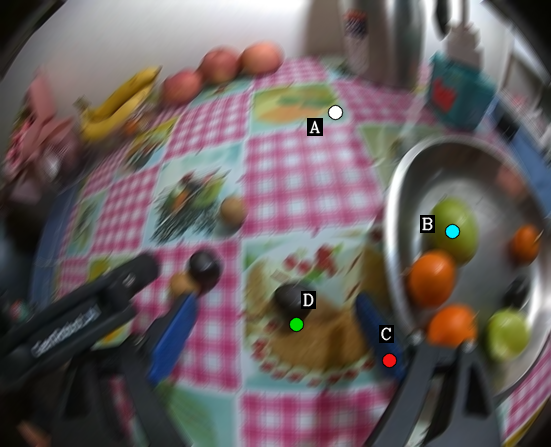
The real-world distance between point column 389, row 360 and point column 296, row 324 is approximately 0.078 meters.
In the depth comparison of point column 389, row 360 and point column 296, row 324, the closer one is point column 389, row 360.
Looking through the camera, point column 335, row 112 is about 0.207 meters away.
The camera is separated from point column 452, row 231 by 0.102 meters.
